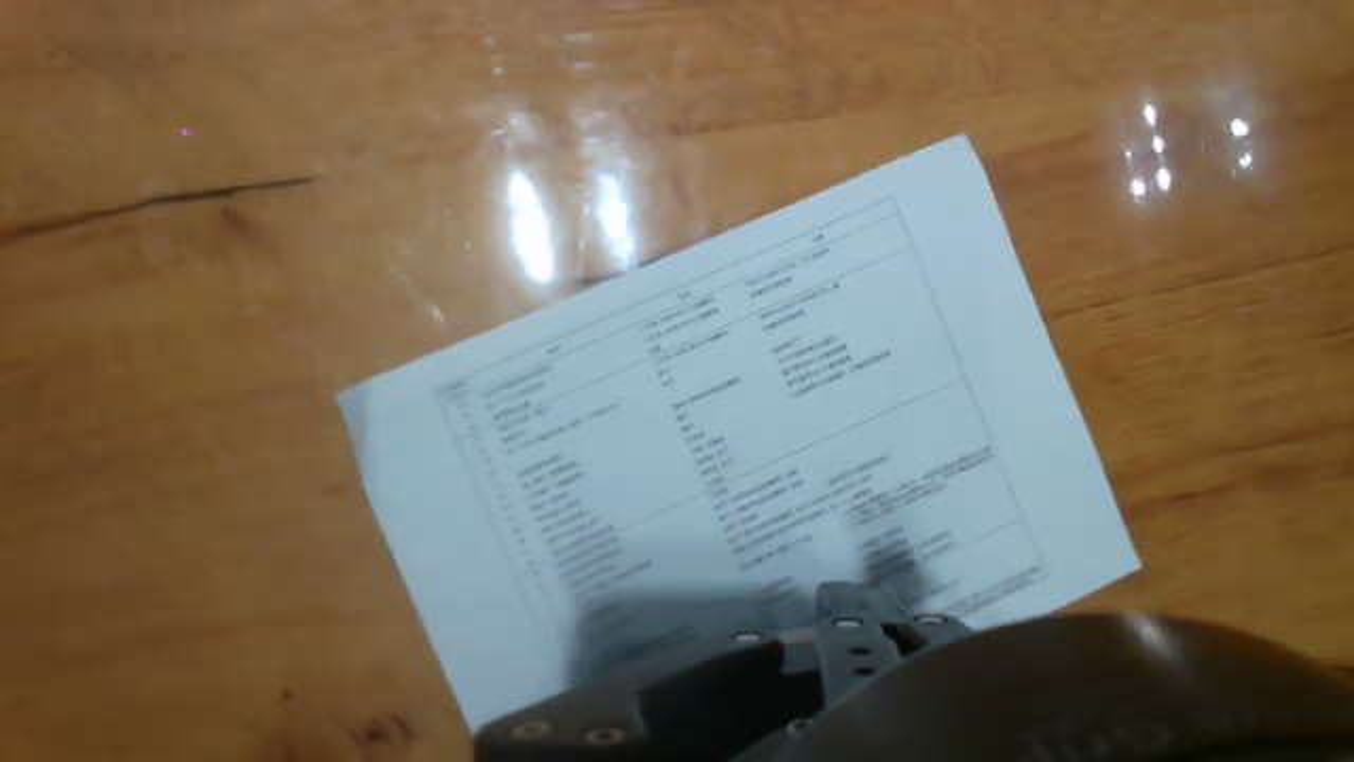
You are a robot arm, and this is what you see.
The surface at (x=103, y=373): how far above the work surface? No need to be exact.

0.00 meters

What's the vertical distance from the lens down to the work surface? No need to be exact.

0.41 meters

